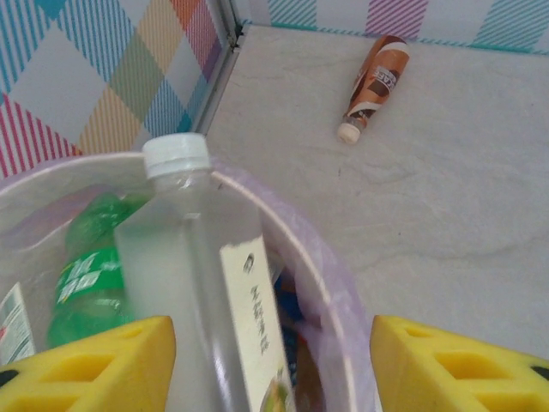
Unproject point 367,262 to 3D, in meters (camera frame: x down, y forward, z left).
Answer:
(0.073, 0.445, -0.130)

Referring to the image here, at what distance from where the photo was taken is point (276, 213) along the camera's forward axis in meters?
0.169

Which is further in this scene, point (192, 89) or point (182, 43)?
point (192, 89)

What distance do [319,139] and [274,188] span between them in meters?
0.104

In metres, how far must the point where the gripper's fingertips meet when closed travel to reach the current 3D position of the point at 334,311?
0.066

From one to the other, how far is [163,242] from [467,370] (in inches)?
4.28

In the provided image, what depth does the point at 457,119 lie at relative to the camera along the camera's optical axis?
0.496 meters

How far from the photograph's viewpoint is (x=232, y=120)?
0.552 metres

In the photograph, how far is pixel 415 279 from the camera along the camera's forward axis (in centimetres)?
42.9

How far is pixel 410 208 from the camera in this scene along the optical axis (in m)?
0.462

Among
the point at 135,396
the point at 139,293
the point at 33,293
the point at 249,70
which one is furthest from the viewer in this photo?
the point at 249,70

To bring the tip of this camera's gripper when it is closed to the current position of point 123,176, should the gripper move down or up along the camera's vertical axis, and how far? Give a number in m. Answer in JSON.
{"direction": "up", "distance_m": 0.054}

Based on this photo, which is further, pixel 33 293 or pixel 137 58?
pixel 137 58

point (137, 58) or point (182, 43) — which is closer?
point (137, 58)

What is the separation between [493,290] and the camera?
1.351 feet

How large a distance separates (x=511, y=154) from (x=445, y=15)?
0.790 feet

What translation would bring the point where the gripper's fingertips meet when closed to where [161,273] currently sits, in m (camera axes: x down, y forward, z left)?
(-0.009, 0.042, 0.044)

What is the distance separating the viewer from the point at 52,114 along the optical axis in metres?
0.338

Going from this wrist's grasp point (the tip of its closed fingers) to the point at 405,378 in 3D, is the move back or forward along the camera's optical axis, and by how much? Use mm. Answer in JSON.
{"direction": "back", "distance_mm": 21}

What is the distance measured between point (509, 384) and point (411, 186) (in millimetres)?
447

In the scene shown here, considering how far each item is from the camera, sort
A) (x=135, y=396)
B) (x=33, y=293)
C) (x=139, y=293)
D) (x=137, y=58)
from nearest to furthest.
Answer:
1. (x=135, y=396)
2. (x=139, y=293)
3. (x=33, y=293)
4. (x=137, y=58)

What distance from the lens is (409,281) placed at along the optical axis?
429 millimetres

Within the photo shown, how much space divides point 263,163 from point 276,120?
0.256 feet

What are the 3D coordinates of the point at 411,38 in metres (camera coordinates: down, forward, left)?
(-0.288, 0.570, -0.242)

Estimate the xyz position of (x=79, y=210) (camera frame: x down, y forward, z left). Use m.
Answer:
(0.002, 0.223, 0.127)

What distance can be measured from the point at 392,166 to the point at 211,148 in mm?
278

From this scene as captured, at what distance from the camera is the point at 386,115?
1.692 ft
